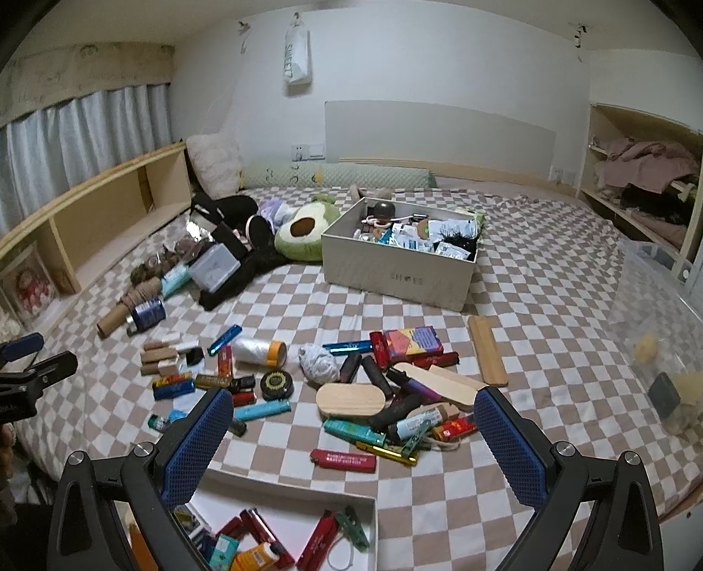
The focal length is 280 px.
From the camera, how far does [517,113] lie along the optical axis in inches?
40.77

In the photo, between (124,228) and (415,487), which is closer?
(415,487)

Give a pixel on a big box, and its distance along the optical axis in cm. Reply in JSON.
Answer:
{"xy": [399, 275], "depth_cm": 55.1}

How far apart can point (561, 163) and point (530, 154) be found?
214 millimetres

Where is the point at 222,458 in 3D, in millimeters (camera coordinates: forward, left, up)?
(289, 169, -220)

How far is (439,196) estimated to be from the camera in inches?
42.36

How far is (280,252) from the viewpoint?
0.711 meters

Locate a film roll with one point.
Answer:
(261, 352)

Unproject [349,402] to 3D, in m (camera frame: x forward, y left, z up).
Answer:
(0.347, 0.003, -0.152)

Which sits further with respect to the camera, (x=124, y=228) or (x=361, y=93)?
(x=361, y=93)

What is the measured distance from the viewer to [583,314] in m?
0.490

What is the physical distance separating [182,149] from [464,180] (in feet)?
4.290

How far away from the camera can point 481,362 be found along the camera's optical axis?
1.353 feet

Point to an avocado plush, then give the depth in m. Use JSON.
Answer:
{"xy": [307, 234], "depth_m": 0.669}

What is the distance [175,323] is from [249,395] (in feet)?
0.938

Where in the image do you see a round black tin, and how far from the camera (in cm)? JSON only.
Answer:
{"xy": [277, 384], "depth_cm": 38.3}

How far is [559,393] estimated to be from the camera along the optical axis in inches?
13.39

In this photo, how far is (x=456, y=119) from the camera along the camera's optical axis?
1.120 m

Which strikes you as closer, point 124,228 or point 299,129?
point 124,228

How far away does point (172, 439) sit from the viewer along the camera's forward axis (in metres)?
0.067

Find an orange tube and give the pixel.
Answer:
(254, 561)

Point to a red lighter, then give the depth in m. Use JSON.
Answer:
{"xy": [344, 459], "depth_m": 0.291}

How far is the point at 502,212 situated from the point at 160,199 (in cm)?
150.5
